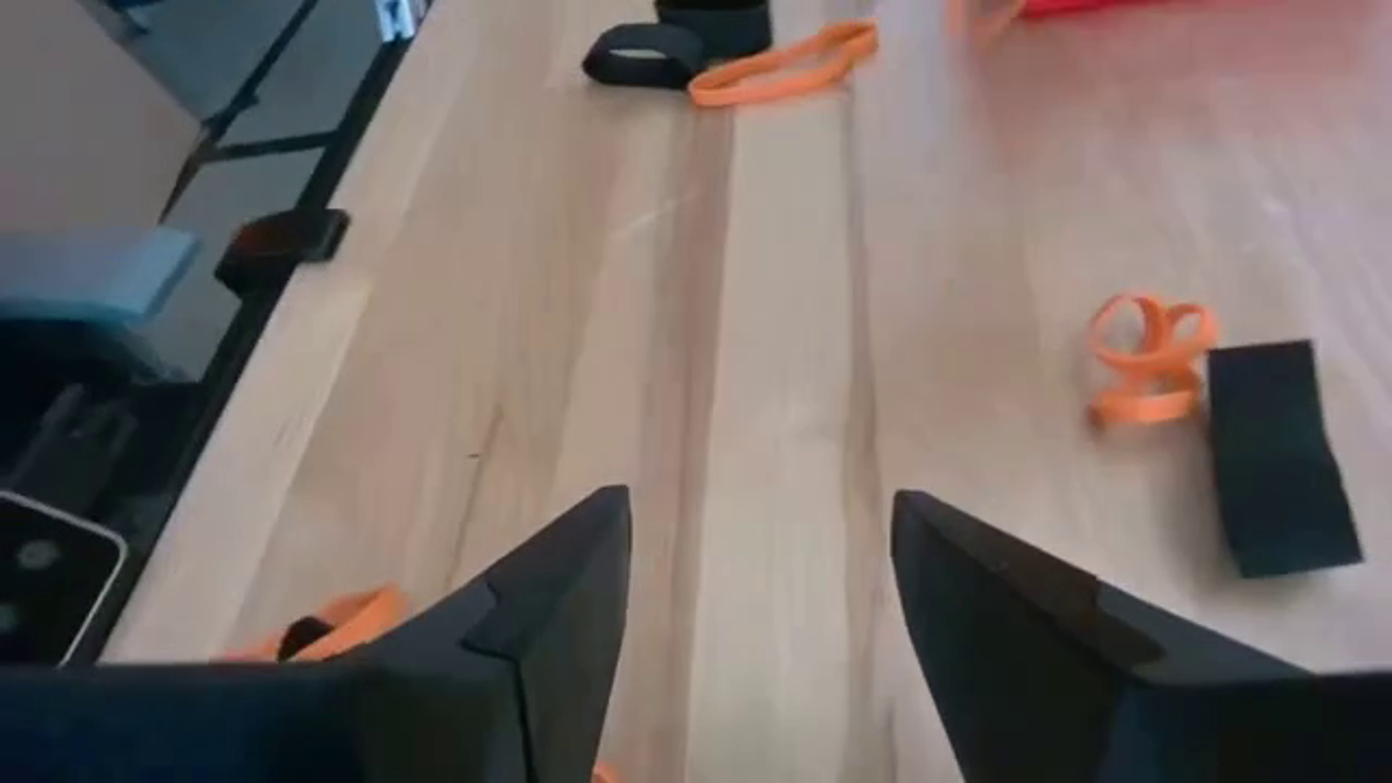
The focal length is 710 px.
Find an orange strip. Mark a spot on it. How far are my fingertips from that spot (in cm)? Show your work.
Where the fingertips would meet: at (769, 515), depth ≈ 10.9 cm
Orange strip: at (849, 40), depth ≈ 29.3 cm
Ahead = object depth - fingertip depth = 29.3 - 10.9 = 18.4 cm
Right of the fingertips ≈ 5.1 cm
Down from the fingertips ≈ -16.7 cm
Total distance = √(ahead² + right² + down²) = √(18.4² + 5.1² + (-16.7)²) = 25.4 cm
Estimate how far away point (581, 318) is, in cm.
24.2
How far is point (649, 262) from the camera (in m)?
0.25
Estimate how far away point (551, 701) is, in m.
0.07
